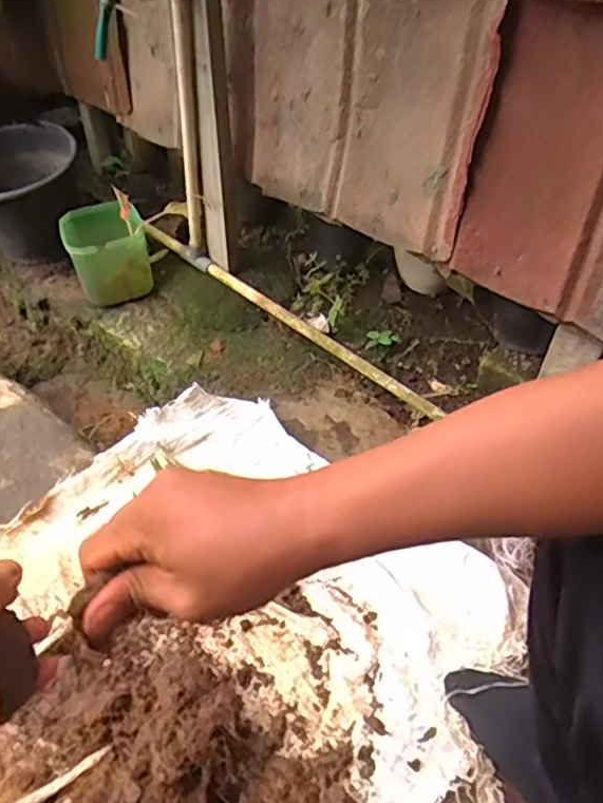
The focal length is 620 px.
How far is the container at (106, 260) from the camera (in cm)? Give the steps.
Endpoints: (88, 205), (117, 306)
Physical size ≈ 22.2 cm
Size in the image = √((117 - 88)² + (306 - 205)²) = 105 px
Depth = focal length · physical size / size in the image = 620 · 22.2 / 105 = 131.1 cm
